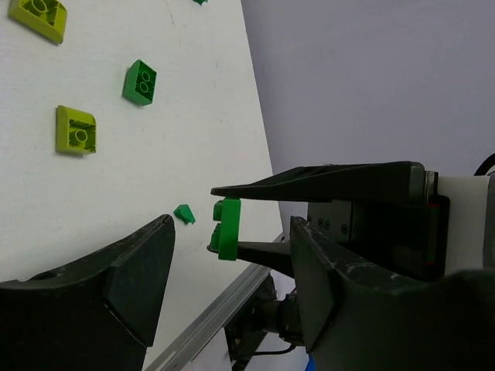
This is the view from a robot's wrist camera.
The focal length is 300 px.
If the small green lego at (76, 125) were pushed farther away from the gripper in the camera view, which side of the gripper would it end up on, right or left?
left

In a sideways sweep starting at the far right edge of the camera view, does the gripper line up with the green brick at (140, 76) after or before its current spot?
after

